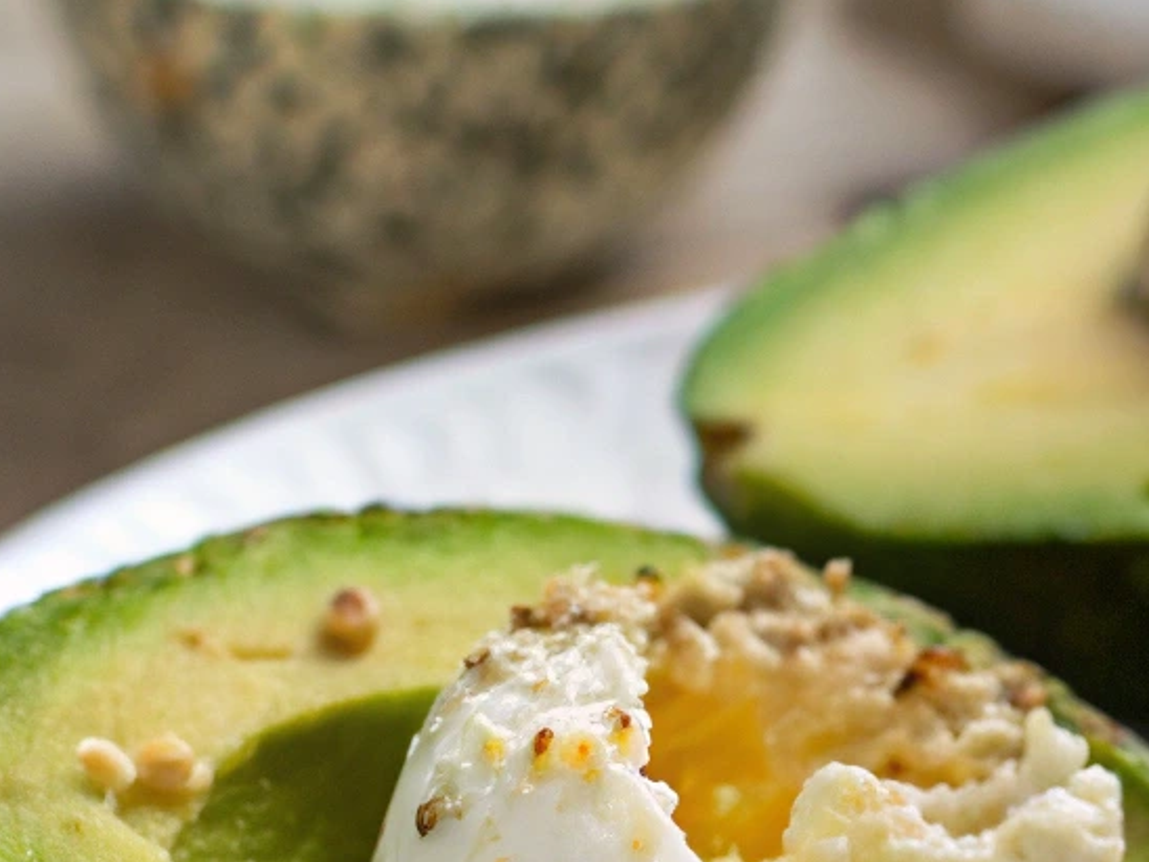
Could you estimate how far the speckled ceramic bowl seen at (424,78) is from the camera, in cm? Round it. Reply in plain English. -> The speckled ceramic bowl seen at (424,78) appears at a camera distance of 43 centimeters.
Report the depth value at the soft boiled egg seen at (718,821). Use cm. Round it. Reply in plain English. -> The soft boiled egg seen at (718,821) has a depth from the camera of 27 centimeters.
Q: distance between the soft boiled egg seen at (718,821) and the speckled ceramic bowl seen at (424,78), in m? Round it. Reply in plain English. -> The distance of the soft boiled egg seen at (718,821) from the speckled ceramic bowl seen at (424,78) is about 0.18 meters.
